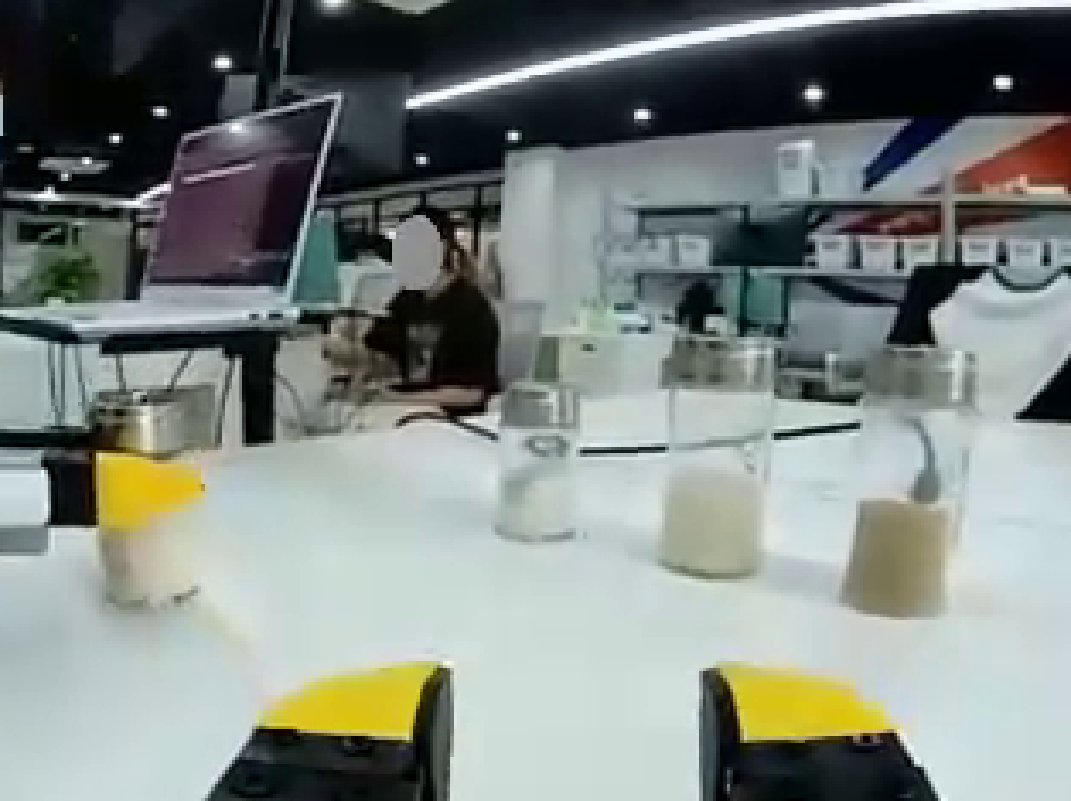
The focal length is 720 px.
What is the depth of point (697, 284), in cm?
561.2
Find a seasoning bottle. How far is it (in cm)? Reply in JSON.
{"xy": [714, 373], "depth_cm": 34.5}
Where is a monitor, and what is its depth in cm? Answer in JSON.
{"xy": [247, 178], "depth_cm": 77.1}
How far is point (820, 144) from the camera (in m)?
5.405
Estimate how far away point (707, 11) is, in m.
4.249
